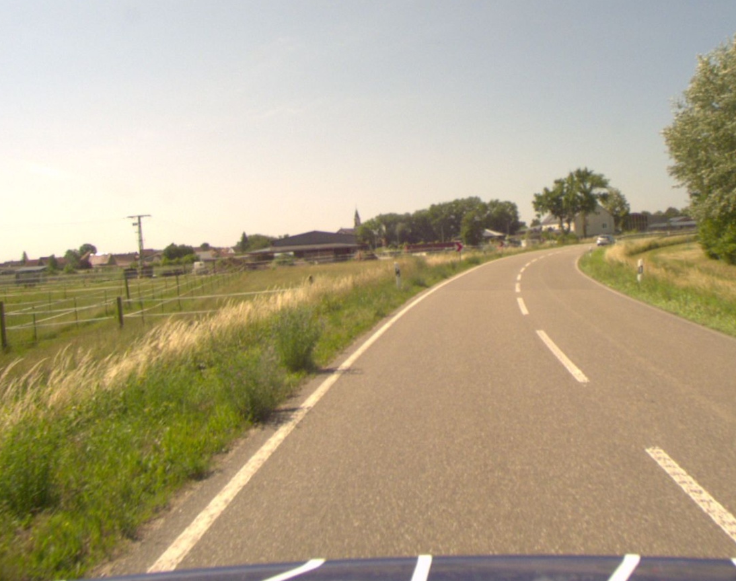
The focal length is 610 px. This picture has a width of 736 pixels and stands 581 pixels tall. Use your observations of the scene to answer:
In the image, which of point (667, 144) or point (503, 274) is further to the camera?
point (667, 144)

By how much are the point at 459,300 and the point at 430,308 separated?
1.76m

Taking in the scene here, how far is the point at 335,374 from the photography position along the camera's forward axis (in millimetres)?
8056

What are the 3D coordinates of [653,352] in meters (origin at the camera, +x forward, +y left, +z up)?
(8.67, -4.25, -0.91)

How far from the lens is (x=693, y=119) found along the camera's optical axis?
110ft

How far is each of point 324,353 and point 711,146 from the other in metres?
32.8

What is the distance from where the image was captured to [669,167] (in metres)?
41.9

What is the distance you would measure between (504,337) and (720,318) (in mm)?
4185

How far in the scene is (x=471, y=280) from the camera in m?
25.2

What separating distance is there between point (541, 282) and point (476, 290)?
168 inches

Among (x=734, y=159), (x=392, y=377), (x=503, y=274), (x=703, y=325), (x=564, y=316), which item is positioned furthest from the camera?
(x=734, y=159)

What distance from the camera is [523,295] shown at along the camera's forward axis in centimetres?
1773

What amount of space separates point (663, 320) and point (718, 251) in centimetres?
3415

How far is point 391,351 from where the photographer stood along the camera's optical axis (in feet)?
31.3

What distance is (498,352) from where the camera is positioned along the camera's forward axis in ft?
29.9

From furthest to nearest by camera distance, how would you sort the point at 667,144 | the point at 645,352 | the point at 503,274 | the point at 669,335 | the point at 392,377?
the point at 667,144, the point at 503,274, the point at 669,335, the point at 645,352, the point at 392,377

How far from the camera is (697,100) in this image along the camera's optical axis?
36.1 meters

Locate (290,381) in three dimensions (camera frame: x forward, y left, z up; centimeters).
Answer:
(762, 85, -108)

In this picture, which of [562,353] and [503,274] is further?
[503,274]

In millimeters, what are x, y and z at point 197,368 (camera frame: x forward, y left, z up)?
(10105, 2584, -1211)

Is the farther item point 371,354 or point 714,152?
point 714,152

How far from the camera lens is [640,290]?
1627cm

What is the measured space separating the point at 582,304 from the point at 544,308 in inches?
60.8
